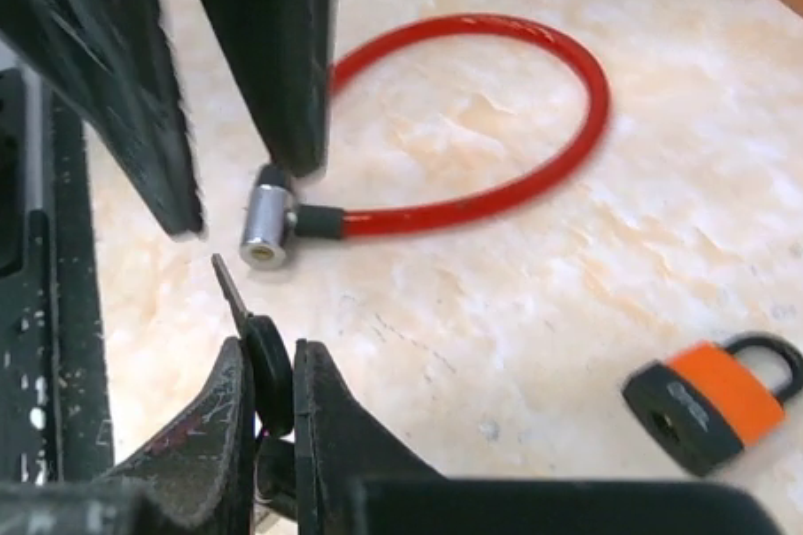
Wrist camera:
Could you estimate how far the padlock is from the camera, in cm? Relative to the camera, the padlock sits at a depth of 26.8 cm.
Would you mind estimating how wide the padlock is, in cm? The padlock has a width of 4.2 cm.
